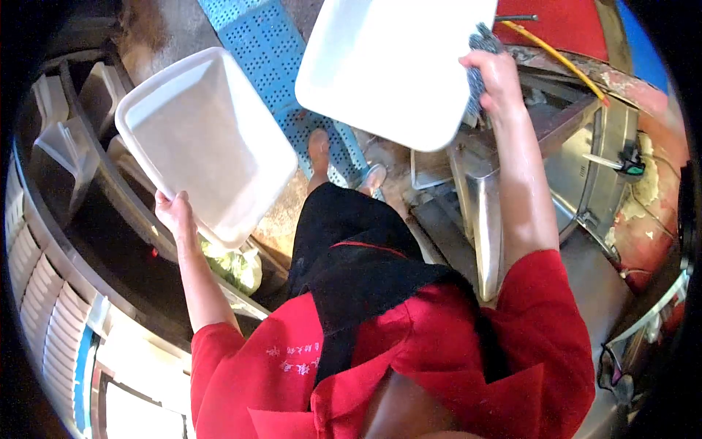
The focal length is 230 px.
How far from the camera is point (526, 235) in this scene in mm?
219

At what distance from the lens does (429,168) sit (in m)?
1.120

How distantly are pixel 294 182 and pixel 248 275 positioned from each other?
50.9 cm

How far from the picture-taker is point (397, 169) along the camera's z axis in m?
1.180

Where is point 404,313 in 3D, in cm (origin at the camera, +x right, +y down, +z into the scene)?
(5.2, 9.3, 19.9)

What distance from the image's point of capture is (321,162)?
0.988 metres

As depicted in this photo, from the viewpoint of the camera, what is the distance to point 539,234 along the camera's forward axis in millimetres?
211

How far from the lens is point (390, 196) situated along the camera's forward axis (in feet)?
3.963

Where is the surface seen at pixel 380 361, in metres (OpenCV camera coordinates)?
(0.021, 0.105, 0.139)

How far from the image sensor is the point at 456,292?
20.7 cm

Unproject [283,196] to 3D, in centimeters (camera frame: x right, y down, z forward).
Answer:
(-35.0, -10.5, 113.1)

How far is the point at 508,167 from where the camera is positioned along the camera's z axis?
0.231m

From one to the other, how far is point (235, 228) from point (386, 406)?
45.7 cm

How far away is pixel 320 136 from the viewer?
3.124 ft
